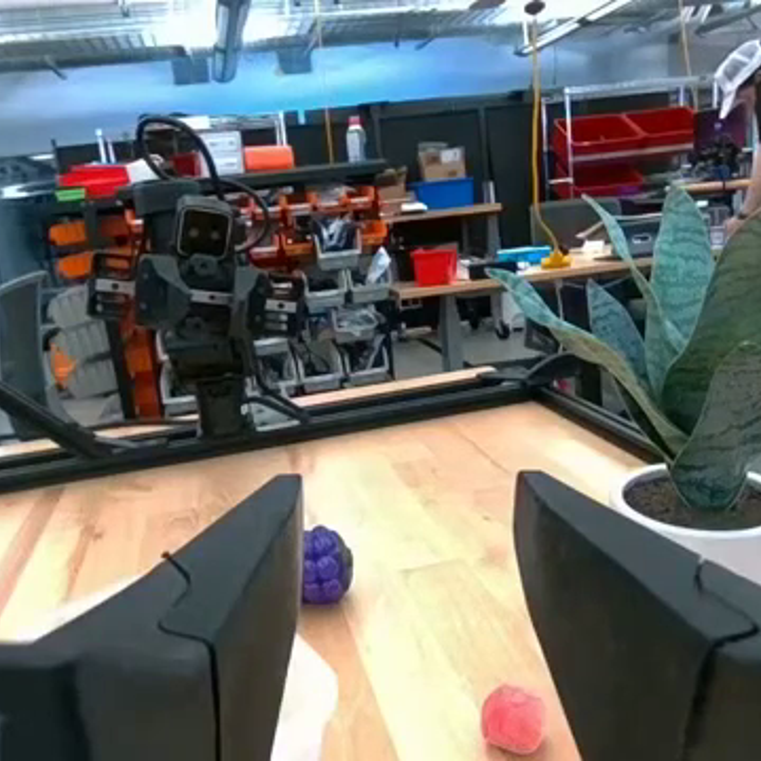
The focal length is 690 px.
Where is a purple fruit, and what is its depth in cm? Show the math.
Pixel: (326, 569)
Edges: (327, 529), (327, 603)
Apparent size = 603 − 529 = 74 px
True size ≈ 4.7 cm
Distance from the camera = focal length × true size ÷ apparent size = 690 × 4.7 ÷ 74 = 43.8 cm
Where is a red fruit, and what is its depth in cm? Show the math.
Pixel: (514, 709)
Edges: (483, 719), (544, 719)
Apparent size = 544 − 483 = 61 px
True size ≈ 2.8 cm
Distance from the camera = focal length × true size ÷ apparent size = 690 × 2.8 ÷ 61 = 31.7 cm
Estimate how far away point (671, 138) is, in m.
3.94
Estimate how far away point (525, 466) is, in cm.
63.7
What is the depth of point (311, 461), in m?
0.71
